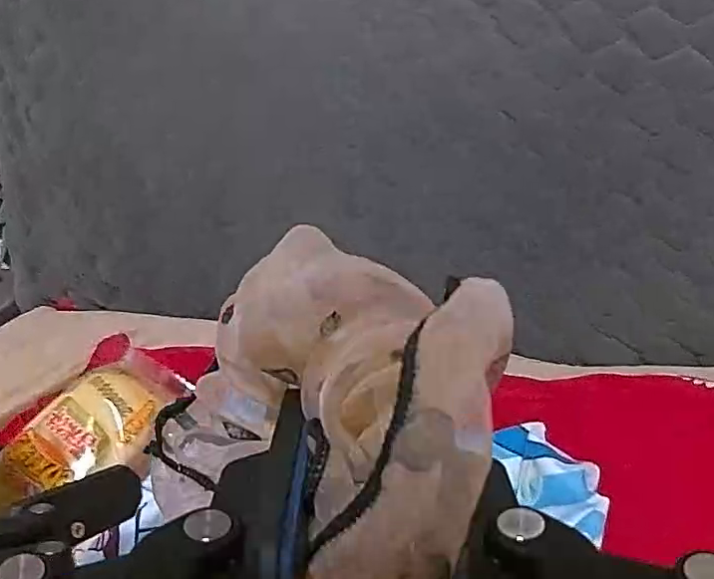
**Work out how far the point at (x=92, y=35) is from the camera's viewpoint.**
67.1 cm.

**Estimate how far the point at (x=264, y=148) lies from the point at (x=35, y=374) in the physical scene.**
36.4 cm.

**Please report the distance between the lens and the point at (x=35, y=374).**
61.9 cm.

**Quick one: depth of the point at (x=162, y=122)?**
67.7 cm.

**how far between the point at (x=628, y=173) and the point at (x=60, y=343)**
67.0 cm.

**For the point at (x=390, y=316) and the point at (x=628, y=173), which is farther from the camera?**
The point at (x=628, y=173).

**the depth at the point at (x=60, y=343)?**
68.7 cm.

